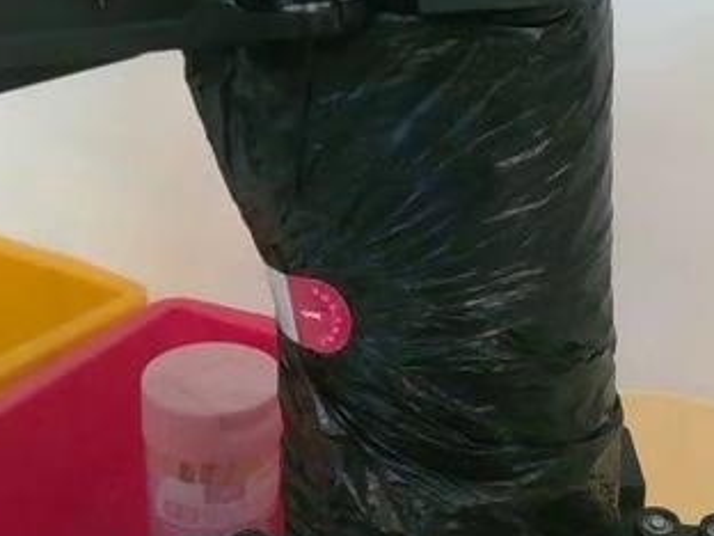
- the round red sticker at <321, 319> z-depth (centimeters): 11.5
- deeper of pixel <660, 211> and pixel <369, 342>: pixel <660, 211>
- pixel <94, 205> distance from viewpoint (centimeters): 54.2
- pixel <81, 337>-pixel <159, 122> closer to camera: pixel <81, 337>
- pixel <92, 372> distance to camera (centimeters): 36.0
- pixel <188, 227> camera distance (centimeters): 51.7
